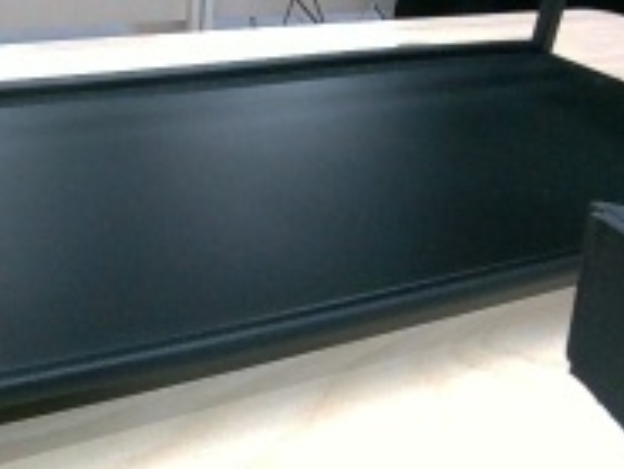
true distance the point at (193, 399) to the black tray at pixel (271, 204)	0.113 m.
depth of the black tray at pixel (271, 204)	0.304 m.
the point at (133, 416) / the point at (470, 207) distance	0.182 m.
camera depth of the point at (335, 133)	0.382 m.
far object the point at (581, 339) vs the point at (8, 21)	The point at (8, 21).
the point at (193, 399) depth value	0.210 m.
